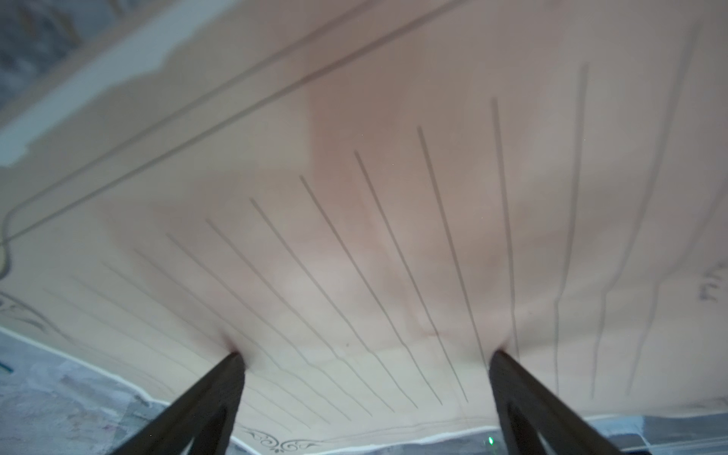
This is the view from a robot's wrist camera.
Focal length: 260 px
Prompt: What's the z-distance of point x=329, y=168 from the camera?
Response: about 0.051 m

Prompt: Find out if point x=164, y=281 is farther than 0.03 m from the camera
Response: yes

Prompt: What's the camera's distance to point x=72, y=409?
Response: about 0.126 m

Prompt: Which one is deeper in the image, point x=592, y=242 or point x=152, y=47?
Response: point x=592, y=242

